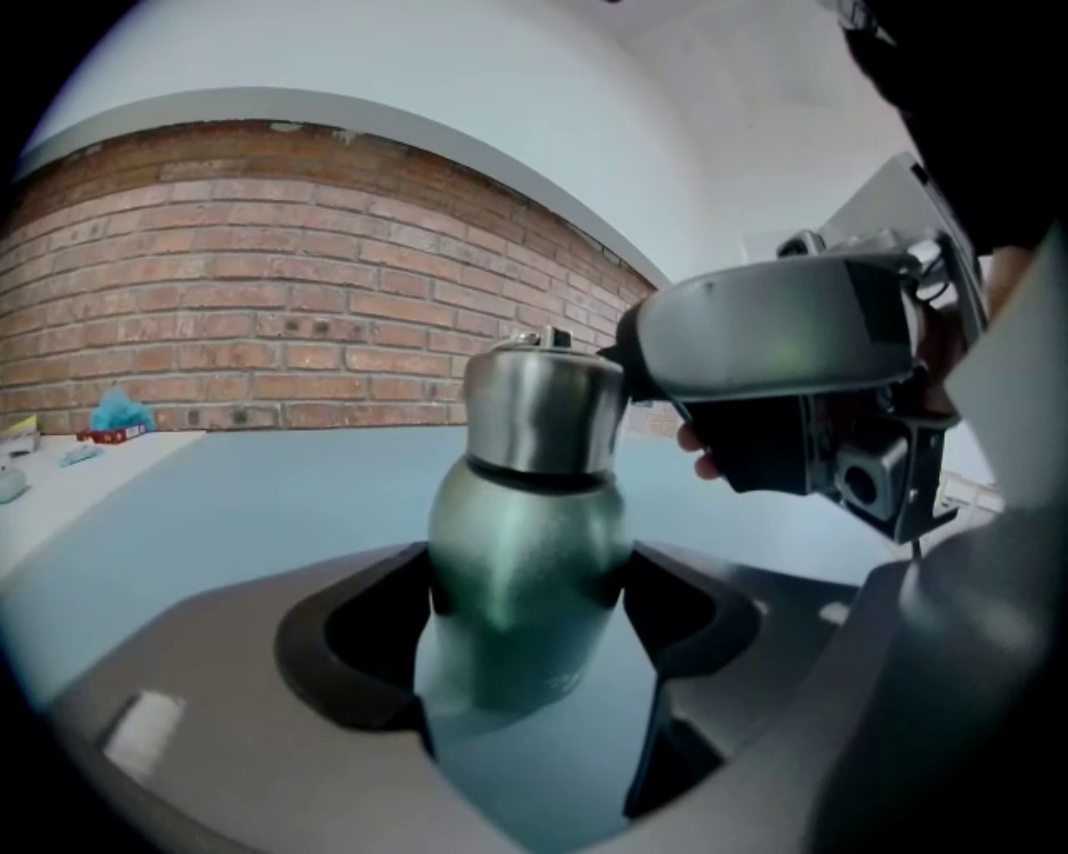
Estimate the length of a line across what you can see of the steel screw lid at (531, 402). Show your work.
Actual size ≈ 5.4 cm
Edge pixels: (466, 402), (626, 402)
Size in pixels = 626 - 466 = 160 px
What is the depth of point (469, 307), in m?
0.580
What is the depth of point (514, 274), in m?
0.636
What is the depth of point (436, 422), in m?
0.588
